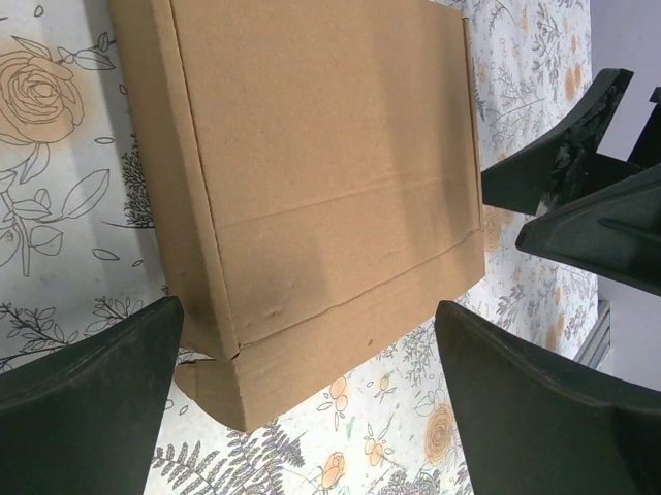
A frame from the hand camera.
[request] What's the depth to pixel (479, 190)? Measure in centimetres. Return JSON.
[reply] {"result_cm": 27.8}
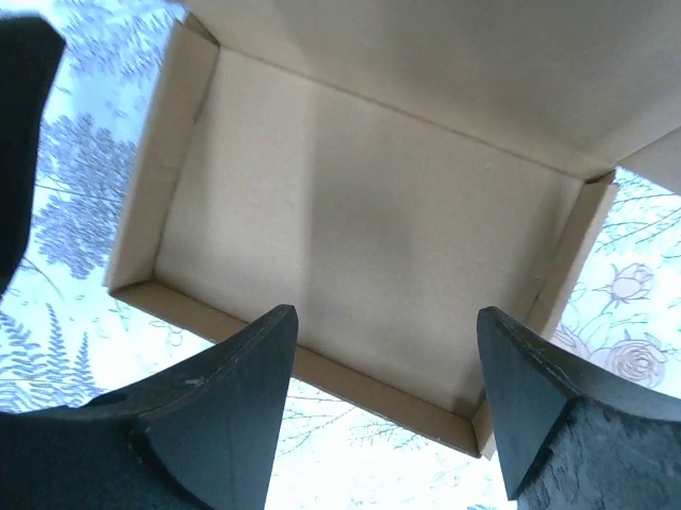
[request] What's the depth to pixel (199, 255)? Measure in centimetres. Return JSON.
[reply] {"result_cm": 25.5}
